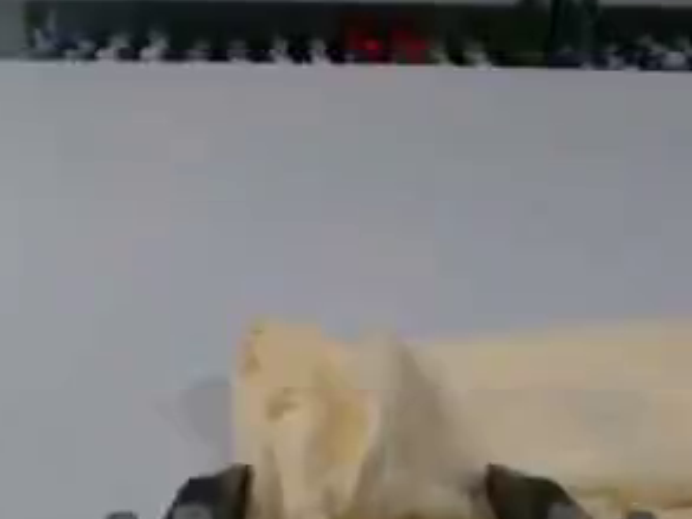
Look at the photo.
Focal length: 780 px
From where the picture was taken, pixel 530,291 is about 34 centimeters away.
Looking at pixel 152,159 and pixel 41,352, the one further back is pixel 152,159.
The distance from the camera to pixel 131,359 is 29 centimeters.
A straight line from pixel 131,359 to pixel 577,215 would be 24 centimeters long.
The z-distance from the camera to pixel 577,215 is 41 centimeters.
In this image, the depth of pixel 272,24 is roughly 152 centimeters.
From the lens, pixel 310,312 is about 32 centimeters away.
